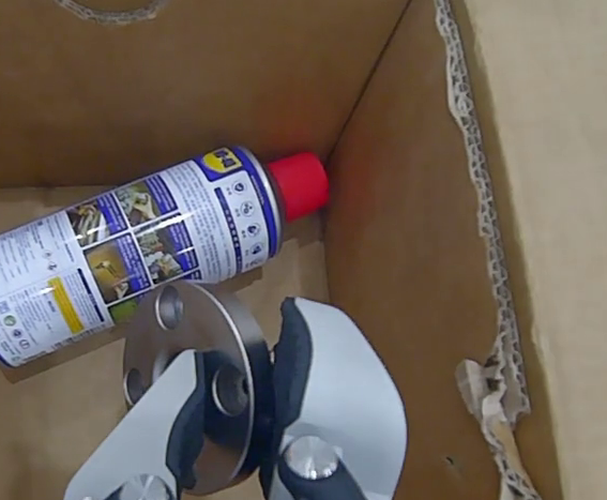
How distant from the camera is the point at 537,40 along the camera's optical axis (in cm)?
19.3

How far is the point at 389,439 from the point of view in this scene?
94 millimetres

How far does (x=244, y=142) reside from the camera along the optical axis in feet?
0.943

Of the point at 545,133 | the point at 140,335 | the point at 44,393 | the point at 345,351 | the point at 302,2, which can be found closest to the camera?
the point at 345,351

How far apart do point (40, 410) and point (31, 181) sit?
0.137 metres

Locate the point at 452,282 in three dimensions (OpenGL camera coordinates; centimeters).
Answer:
(4.8, -1.2, -18.5)

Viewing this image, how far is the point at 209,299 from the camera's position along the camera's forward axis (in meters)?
0.127

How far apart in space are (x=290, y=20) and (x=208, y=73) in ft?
0.140

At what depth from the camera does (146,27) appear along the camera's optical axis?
0.685 ft

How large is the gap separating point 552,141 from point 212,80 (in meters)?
0.140

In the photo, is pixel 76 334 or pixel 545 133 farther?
pixel 76 334

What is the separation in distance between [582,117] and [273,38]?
117 millimetres

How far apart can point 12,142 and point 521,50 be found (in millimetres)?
231

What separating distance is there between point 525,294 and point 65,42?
0.633 feet

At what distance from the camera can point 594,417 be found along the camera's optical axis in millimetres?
148

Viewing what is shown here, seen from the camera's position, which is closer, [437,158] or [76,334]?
[437,158]

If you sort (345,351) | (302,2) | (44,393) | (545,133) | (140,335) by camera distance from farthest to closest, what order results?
(44,393) > (302,2) > (545,133) > (140,335) > (345,351)

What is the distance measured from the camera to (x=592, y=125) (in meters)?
0.181

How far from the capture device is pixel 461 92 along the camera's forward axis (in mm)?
191

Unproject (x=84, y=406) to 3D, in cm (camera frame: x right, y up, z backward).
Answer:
(-12.4, -8.6, -25.9)

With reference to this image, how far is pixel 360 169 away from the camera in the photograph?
0.881ft

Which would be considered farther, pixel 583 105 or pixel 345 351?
pixel 583 105

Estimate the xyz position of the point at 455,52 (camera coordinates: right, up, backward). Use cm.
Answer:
(4.8, 6.4, -19.5)
